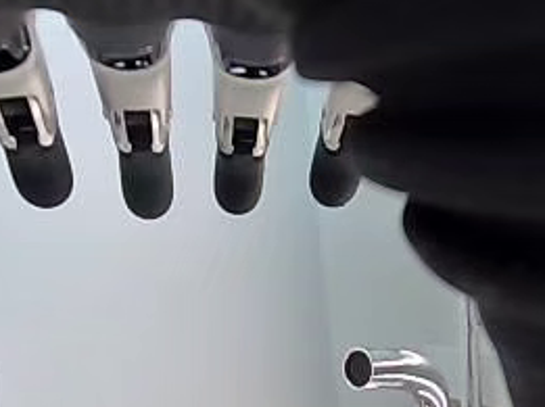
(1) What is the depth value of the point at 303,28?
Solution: 6 centimetres
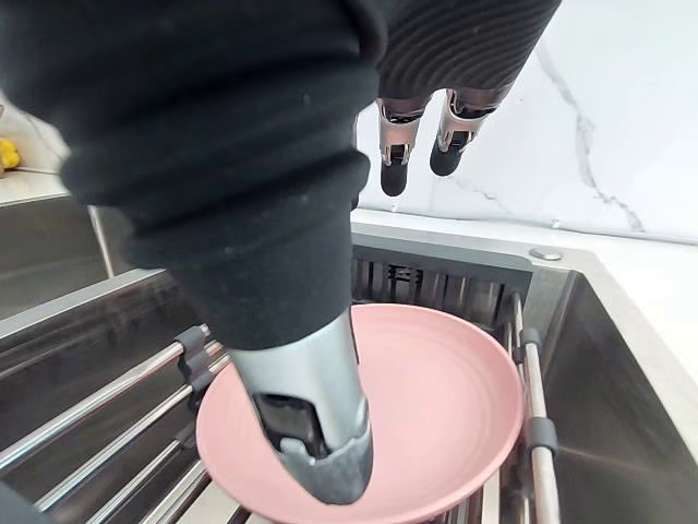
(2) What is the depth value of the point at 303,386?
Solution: 7 centimetres
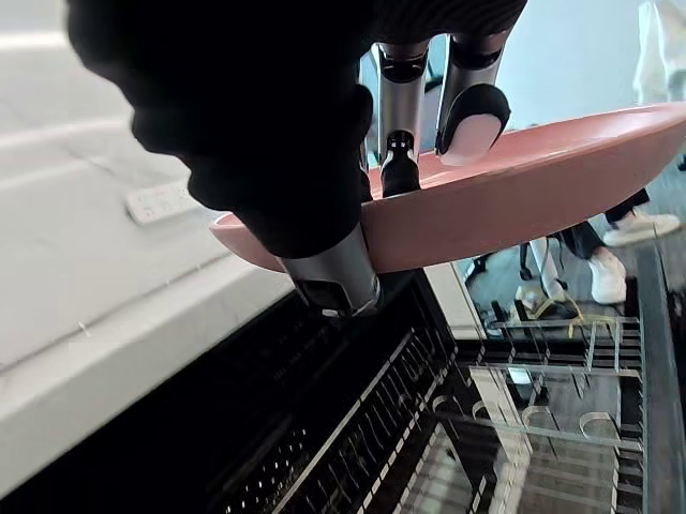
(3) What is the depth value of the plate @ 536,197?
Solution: 8 centimetres
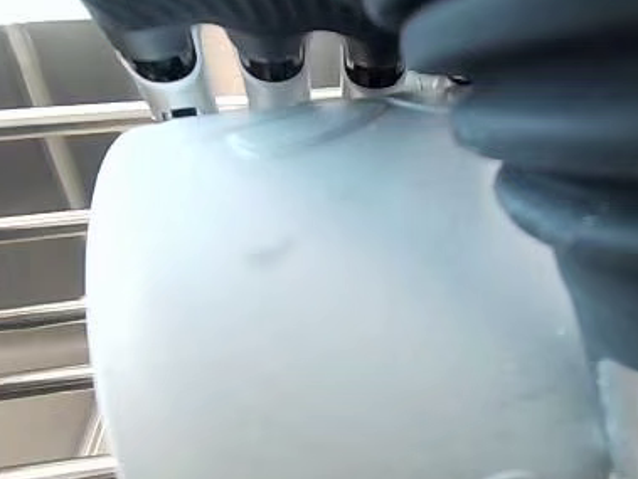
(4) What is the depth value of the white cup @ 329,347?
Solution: 9 centimetres
